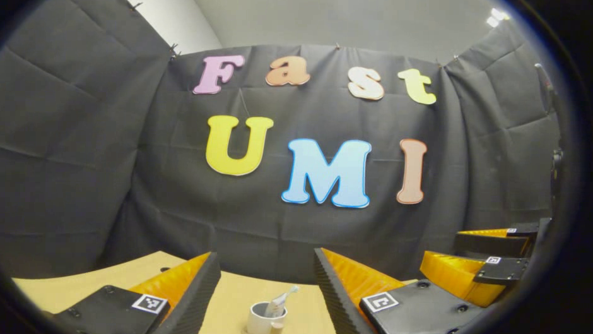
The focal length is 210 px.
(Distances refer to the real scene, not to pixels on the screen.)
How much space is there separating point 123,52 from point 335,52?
153.9 centimetres

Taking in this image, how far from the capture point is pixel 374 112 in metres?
0.97

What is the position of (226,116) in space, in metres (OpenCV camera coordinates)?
(-0.379, -0.317, 1.019)

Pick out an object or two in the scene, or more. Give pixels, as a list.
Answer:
- toothpaste tube [275, 310]

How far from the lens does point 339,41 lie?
94.98 inches

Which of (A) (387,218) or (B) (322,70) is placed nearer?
(A) (387,218)

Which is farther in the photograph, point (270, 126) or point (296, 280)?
point (270, 126)

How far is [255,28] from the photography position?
240.3 centimetres

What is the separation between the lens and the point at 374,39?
2.18m

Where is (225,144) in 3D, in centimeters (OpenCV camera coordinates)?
(-36.5, -13.3, 98.0)

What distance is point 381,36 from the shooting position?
2.10 meters

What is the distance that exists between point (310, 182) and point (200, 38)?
2.91 metres

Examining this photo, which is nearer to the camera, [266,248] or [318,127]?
[266,248]

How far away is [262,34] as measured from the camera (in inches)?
98.85

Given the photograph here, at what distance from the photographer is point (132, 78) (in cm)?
89.4

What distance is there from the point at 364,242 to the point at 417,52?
10.033 ft

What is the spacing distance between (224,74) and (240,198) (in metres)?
0.92

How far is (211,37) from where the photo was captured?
238.6 centimetres
